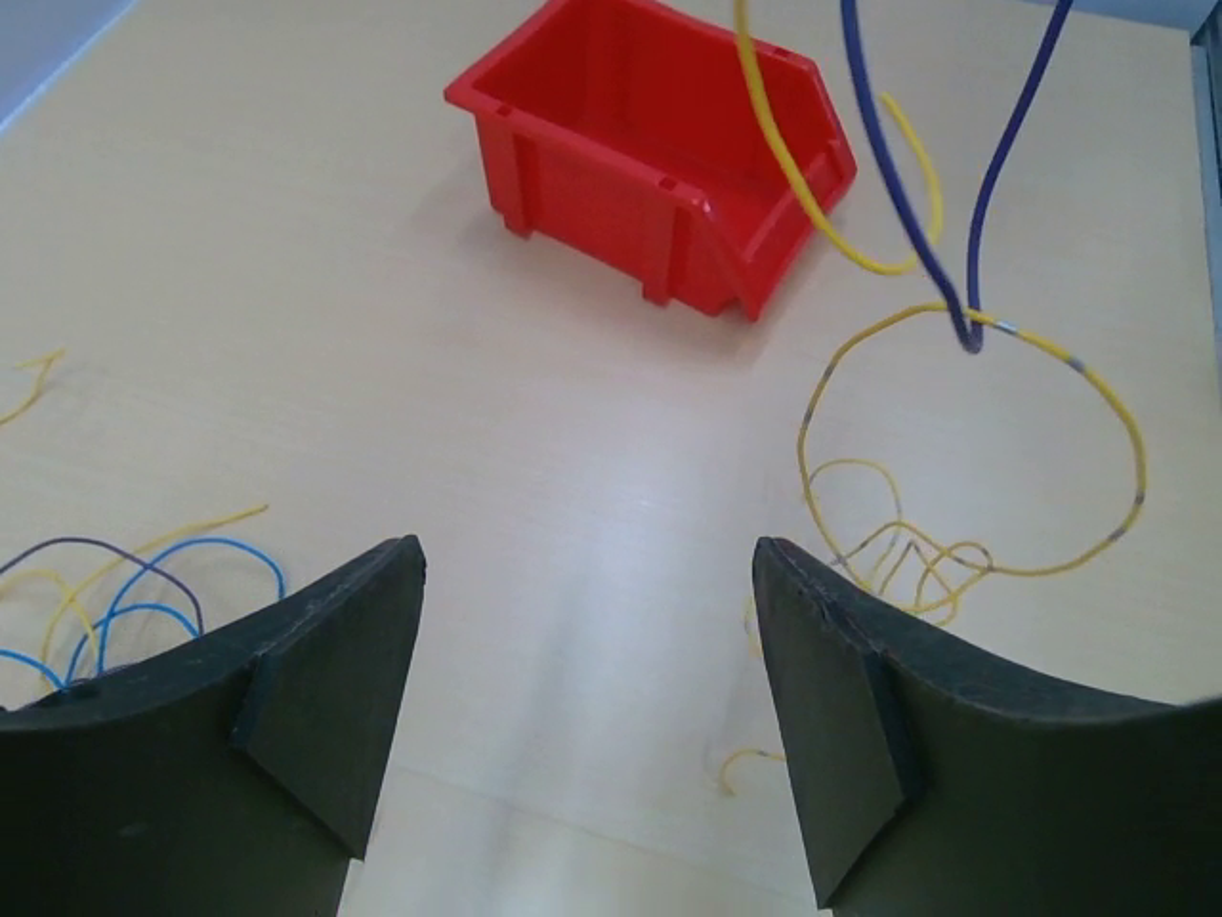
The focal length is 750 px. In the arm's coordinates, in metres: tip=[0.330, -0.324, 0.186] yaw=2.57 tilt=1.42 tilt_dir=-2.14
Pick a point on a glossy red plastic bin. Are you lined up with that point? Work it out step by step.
Glossy red plastic bin: at (707, 201)
Spot straight below the gripper: (610, 725)
Error right in the image ≈ 0.045 m
Error up in the image ≈ 0.200 m
Image right, in the arm's axes = (cos(yaw), sin(yaw)) = (cos(2.57), sin(2.57)) = (-0.841, 0.541)
Image up, in the arm's axes = (-sin(yaw), cos(yaw)) = (-0.541, -0.841)
Move = error right * image right + error up * image up = 0.045 * (-0.841, 0.541) + 0.200 * (-0.541, -0.841) = (-0.146, -0.144) m
Target = tip + move = (0.330, -0.324) + (-0.146, -0.144) = (0.184, -0.468) m
Distance to move = sqrt((-0.146)^2 + (-0.144)^2) = 0.205 m
Lined up (within 0.02 m)? 0.205 >= 0.02, so no
